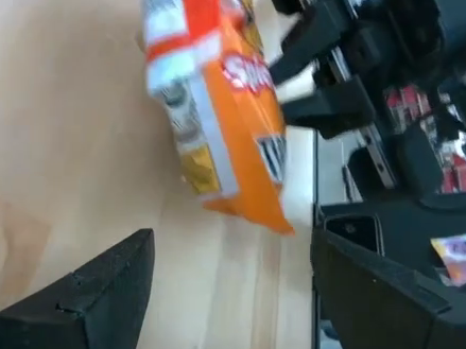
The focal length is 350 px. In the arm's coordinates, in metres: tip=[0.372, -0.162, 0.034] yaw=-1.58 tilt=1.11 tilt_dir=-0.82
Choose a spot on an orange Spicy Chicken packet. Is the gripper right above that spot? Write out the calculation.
Orange Spicy Chicken packet: pixel (210, 83)
Spot straight below the gripper: (148, 251)
Offset right in the picture ≈ -0.011 m (as if seen from straight overhead; perspective puts the point's pixel right of the landing spot)
Offset up in the picture ≈ 0.053 m
Picture right, in the arm's axes = (cos(yaw), sin(yaw)) = (cos(-1.58), sin(-1.58)) = (-0.009, -1.000)
Picture up, in the arm's axes = (-sin(yaw), cos(yaw)) = (1.000, -0.009)
Move = offset right × picture right + offset up × picture up = -0.011 × (-0.009, -1.000) + 0.053 × (1.000, -0.009) = (0.053, 0.011) m
Target = tip + move = (0.372, -0.162) + (0.053, 0.011) = (0.425, -0.151) m
Distance to move = √(0.053² + 0.011²) = 0.054 m
Lined up (within 0.02 m)? 0.054 ≥ 0.02, so no
